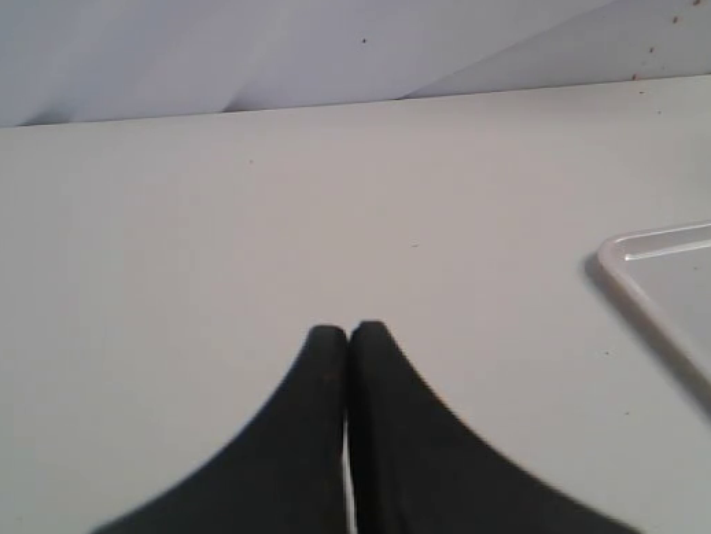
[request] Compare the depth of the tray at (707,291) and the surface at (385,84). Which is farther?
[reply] The surface at (385,84)
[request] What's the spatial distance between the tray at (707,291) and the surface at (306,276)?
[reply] Around 25.4 cm
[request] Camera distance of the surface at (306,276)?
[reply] Around 46.6 cm
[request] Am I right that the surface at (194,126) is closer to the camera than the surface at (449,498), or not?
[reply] No
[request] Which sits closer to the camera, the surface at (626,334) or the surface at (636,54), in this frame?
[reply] The surface at (626,334)
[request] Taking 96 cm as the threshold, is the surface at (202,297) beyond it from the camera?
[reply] No
